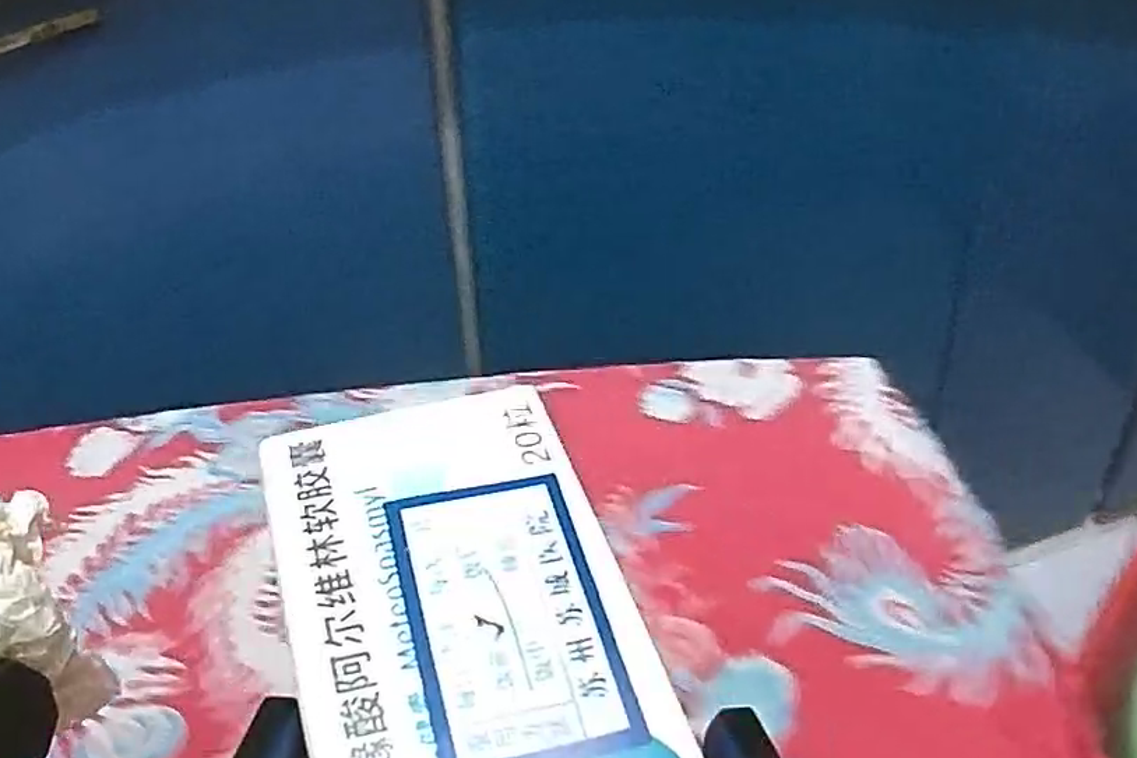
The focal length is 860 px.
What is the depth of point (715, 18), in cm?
49.6
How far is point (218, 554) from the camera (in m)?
0.30
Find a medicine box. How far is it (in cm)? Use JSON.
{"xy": [489, 680], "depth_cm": 10.5}
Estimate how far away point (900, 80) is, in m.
0.55
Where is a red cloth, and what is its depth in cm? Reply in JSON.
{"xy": [824, 526], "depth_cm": 28.7}
